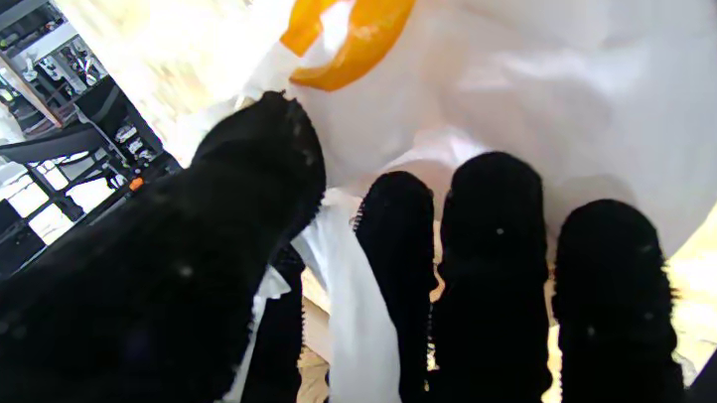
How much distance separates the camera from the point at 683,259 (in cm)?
17.8

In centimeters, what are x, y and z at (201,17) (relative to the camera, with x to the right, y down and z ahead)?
(-9.8, -11.4, 33.7)

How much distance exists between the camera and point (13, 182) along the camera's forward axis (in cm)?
350.0

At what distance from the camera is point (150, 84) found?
1.830 feet

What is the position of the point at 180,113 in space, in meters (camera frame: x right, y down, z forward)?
(-0.181, -0.088, 0.545)

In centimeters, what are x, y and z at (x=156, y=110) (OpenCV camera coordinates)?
(-23.4, -10.4, 62.1)

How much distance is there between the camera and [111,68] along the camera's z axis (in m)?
0.641

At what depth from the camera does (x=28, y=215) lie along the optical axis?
3.382 metres

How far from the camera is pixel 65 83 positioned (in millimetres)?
3375

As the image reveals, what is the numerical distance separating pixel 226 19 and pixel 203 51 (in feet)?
0.238

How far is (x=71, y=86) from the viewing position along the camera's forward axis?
3.394m

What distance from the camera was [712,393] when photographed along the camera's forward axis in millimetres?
116

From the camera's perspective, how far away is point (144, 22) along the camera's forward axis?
423mm
